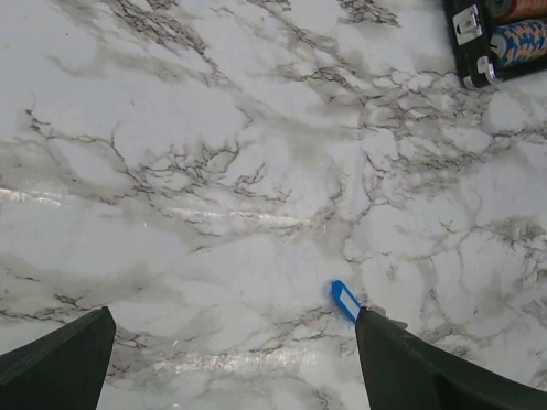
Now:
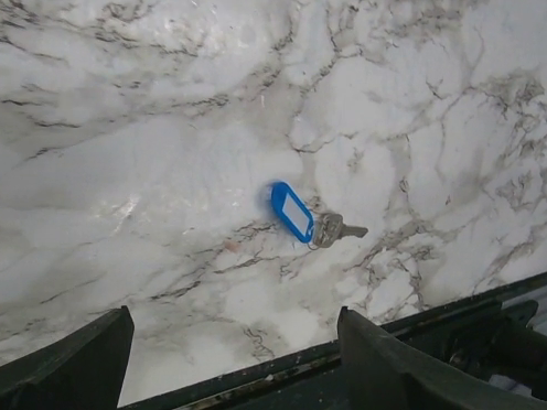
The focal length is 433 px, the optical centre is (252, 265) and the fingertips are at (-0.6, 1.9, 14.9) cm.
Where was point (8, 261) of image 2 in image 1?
[172, 310]
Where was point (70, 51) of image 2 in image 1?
[220, 197]
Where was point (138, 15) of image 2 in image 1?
[255, 181]
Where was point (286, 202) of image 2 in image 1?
[342, 294]
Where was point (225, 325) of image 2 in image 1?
[299, 384]
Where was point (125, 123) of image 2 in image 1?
[244, 236]
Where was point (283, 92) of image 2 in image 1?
[338, 223]
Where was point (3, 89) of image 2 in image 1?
[187, 215]
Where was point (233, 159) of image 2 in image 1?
[306, 263]
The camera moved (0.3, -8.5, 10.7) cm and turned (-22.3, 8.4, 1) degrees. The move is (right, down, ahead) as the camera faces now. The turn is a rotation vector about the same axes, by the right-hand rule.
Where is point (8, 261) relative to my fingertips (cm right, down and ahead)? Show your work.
Same point in image 1: (172, 310)
Lens distortion: small
Corrected for the turn = (172, 310) rotated by (22.3, -8.4, -1) degrees = (98, 138)
Parallax in y = 138 - 261 = -123 px
Pixels from centre = 138 - 265 = -127 px
Depth = (focal length · move down - pixels from centre · move ahead) / parallax = (433 · (-8.5) - (-127) · 10.7) / (-123) = (-3680.5 - (-1358.9)) / (-123) = -2321.6 / (-123) = 18.9 cm
Right of the camera ≈ -10.8 cm
Down from the camera ≈ -0.2 cm
Offset = (right, down, depth) - fingertips = (-10.8, -0.2, 18.9) - (-0.6, 1.9, 14.9) = (-10.2, -2.1, 4.0) cm
Is that point where the fingertips would close? no
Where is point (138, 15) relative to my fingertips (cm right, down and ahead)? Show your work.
Same point in image 1: (255, 181)
Lens distortion: too large to triangulate
Depth by eye ≈ 18.4 cm
Right of the camera = (x - centre x) · depth / focal length = (138 - 252) · 18.4 / 433 = -4.8 cm
Down from the camera = (y - centre y) · depth / focal length = (15 - 265) · 18.4 / 433 = -10.6 cm
Offset = (right, down, depth) - fingertips = (-4.8, -10.6, 18.4) - (-0.6, 1.9, 14.9) = (-4.2, -12.5, 3.5) cm
Is that point where the fingertips would close? no
